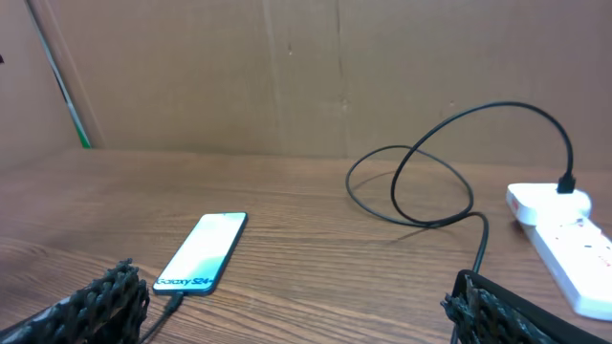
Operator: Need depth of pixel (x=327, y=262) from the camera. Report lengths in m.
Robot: About 0.372 metres from the camera.
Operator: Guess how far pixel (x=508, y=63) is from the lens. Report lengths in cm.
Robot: 47.9 centimetres or so.
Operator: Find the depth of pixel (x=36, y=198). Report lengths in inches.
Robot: About 25.6 inches.
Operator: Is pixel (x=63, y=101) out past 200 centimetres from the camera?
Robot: No.
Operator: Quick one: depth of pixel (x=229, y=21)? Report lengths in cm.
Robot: Roughly 62.2 centimetres.
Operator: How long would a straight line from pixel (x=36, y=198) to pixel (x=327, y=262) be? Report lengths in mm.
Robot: Just about 657 millimetres.
